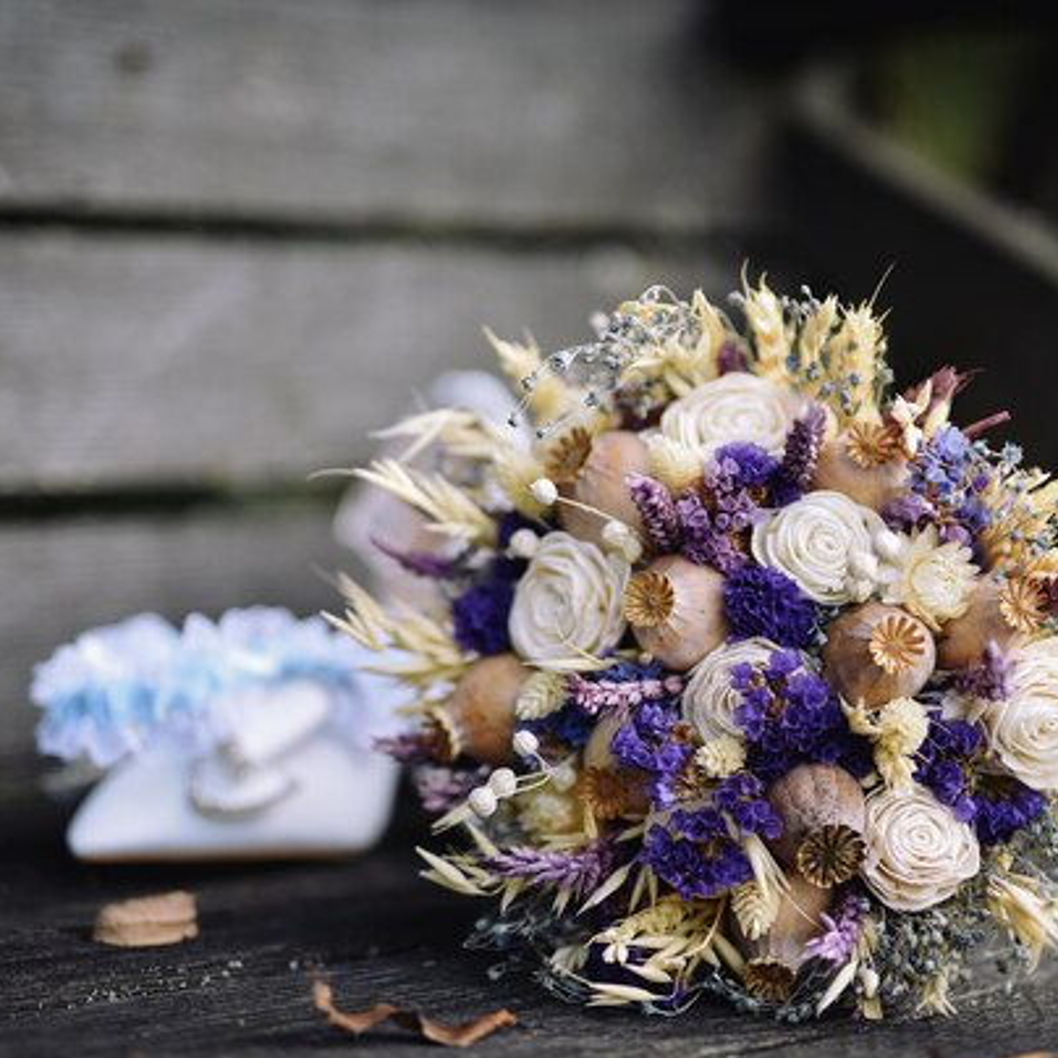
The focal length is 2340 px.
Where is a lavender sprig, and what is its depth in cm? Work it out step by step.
Position in the image: (800, 454)
Edges: (781, 504), (818, 404)
Span in the image = sqrt((818 - 781)^2 + (504 - 404)^2) = 107 px
Physical span: about 3.1 cm
Depth = focal length * physical span / span in the image = 2340 * 3.1 / 107 = 67.8 cm
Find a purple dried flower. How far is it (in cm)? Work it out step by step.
Position in the image: (792, 718)
Edges: (734, 669), (862, 773)
Span in the image = sqrt((862 - 734)^2 + (773 - 669)^2) = 165 px
Physical span: about 4.7 cm
Depth = focal length * physical span / span in the image = 2340 * 4.7 / 165 = 66.7 cm
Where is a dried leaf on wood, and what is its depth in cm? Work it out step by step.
Position in the image: (409, 1020)
Edges: (312, 1001), (514, 1022)
Span in the image = sqrt((514 - 312)^2 + (1022 - 1001)^2) = 203 px
Physical span: about 5.5 cm
Depth = focal length * physical span / span in the image = 2340 * 5.5 / 203 = 63.4 cm
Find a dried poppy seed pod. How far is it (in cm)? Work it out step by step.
Position in the image: (784, 941)
Edges: (755, 996), (810, 883)
Span in the image = sqrt((810 - 755)^2 + (996 - 883)^2) = 126 px
Physical span: about 3.6 cm
Depth = focal length * physical span / span in the image = 2340 * 3.6 / 126 = 66.9 cm
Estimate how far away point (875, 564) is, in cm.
66.8
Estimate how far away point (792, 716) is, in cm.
66.1
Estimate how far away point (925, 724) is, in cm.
65.9
